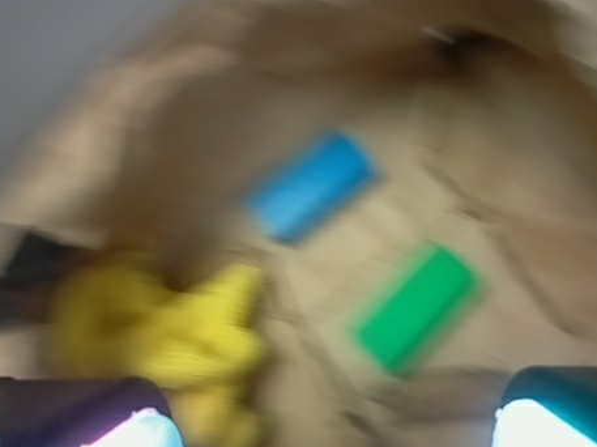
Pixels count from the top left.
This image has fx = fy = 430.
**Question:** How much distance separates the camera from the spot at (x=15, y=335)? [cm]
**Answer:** 12.8

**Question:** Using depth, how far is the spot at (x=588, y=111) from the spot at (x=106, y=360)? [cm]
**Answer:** 24.3

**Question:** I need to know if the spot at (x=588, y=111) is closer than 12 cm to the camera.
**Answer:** no

